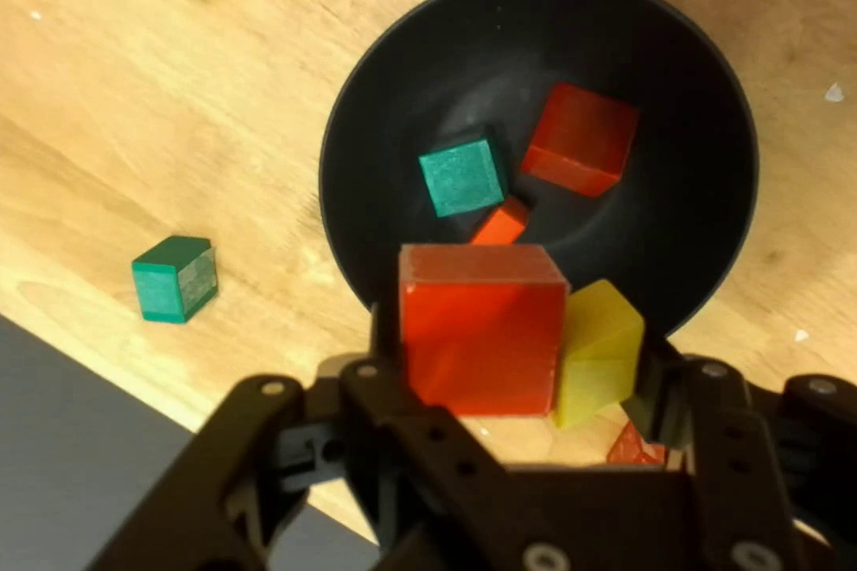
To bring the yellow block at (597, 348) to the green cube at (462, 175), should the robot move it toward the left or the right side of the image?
Left.
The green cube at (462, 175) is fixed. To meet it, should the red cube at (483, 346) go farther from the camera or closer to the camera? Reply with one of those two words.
Farther.
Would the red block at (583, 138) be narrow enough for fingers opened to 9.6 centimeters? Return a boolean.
True
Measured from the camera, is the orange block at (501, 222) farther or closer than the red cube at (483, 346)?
Farther.
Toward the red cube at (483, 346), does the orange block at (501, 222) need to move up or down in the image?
Down.
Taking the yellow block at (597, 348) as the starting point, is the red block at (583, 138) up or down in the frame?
Up.
